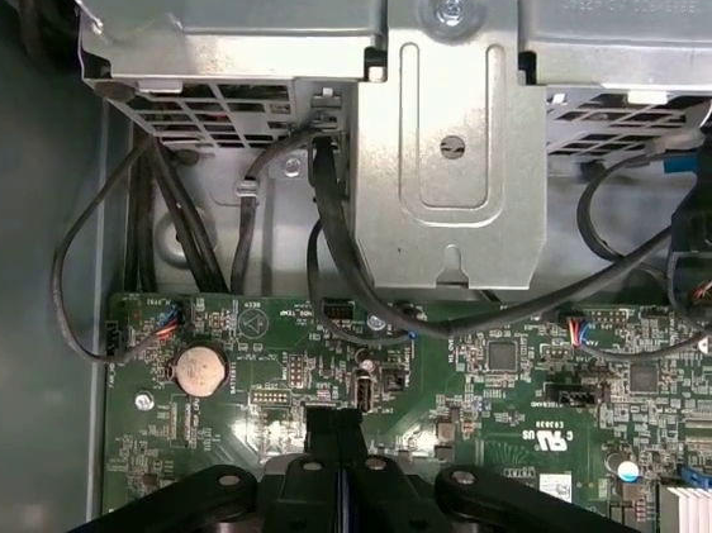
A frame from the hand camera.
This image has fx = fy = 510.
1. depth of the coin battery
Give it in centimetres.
Maybe 20.0 cm.
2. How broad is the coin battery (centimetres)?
Around 2.0 cm, I'd say.
